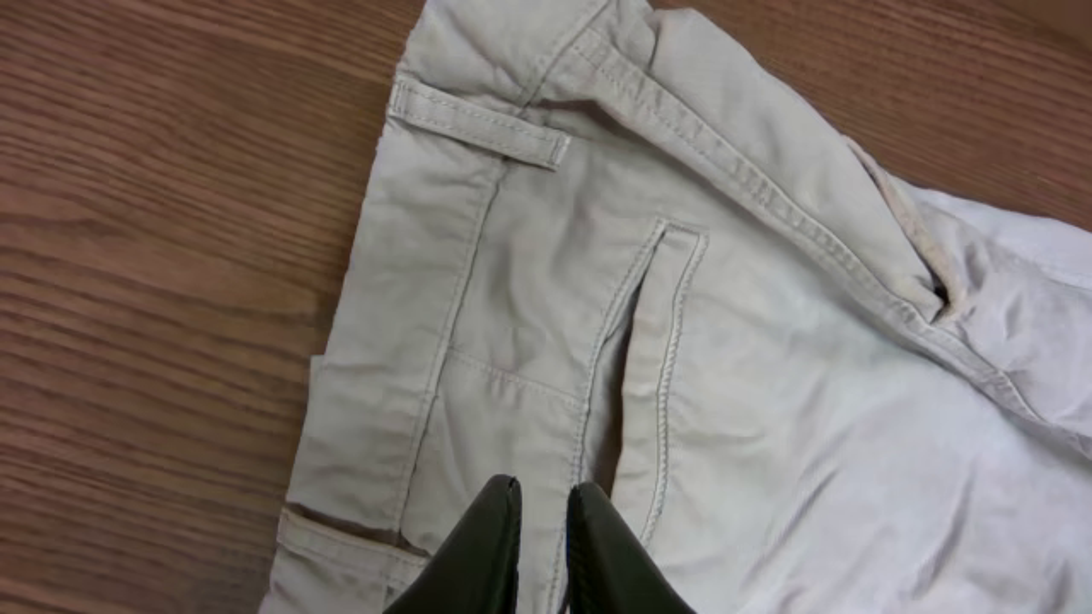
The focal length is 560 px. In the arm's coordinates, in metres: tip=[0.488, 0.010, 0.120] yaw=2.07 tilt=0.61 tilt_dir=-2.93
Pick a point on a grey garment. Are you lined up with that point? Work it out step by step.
Grey garment: pixel (669, 309)
Going straight down, the gripper lands at: (494, 448)
Error right in the picture ≈ 0.057 m
Error up in the picture ≈ 0.045 m
Picture right, in the arm's axes = (cos(yaw), sin(yaw)) = (cos(2.07), sin(2.07)) = (-0.479, 0.878)
Picture up, in the arm's axes = (-sin(yaw), cos(yaw)) = (-0.878, -0.479)
Move = error right × picture right + error up × picture up = 0.057 × (-0.479, 0.878) + 0.045 × (-0.878, -0.479) = (-0.067, 0.028) m
Goal = tip + move = (0.488, 0.010) + (-0.067, 0.028) = (0.421, 0.038) m
Distance to move = √((-0.067)² + 0.028²) = 0.073 m
Lined up (within 0.02 m)? 0.073 ≥ 0.02, so no
